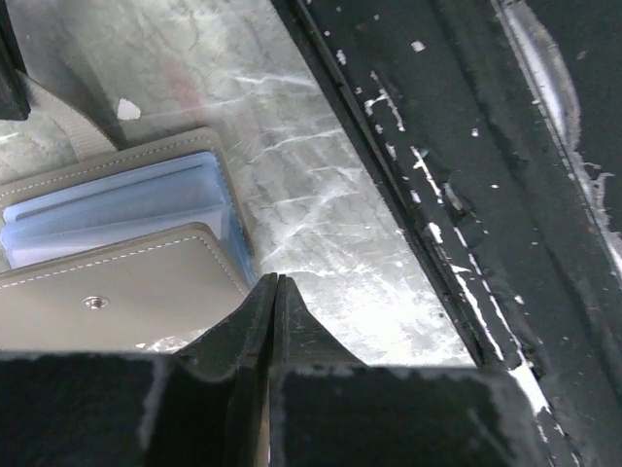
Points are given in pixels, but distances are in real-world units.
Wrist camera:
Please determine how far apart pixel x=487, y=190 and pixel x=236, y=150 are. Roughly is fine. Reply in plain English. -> In the real scene, pixel x=487, y=190 and pixel x=236, y=150 are separated by 11 cm, point to point.
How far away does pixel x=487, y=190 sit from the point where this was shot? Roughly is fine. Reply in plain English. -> The depth of pixel x=487, y=190 is 18 cm.
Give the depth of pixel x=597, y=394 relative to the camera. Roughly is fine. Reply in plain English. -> The distance between the lens and pixel x=597, y=394 is 20 cm.
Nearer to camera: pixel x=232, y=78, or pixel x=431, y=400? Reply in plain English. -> Measured from the camera, the closer of pixel x=232, y=78 and pixel x=431, y=400 is pixel x=431, y=400.
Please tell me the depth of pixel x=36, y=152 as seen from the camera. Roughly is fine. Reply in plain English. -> The camera is separated from pixel x=36, y=152 by 18 cm.
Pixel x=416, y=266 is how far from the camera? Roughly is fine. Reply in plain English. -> Relative to the camera, pixel x=416, y=266 sits at a depth of 19 cm.
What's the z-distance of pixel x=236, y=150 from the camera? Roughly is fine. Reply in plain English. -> The range from the camera to pixel x=236, y=150 is 18 cm.
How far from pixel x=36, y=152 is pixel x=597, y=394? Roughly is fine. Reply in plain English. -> The distance from pixel x=597, y=394 to pixel x=36, y=152 is 28 cm.
